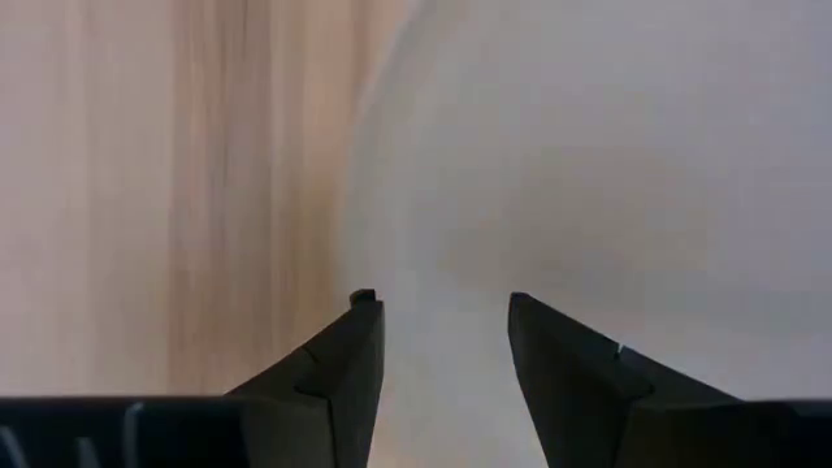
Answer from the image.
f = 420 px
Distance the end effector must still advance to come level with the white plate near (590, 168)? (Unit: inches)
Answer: 2.0 inches
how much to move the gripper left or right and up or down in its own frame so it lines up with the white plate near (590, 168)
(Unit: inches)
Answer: Right: 2.1 inches / up: 1.0 inches
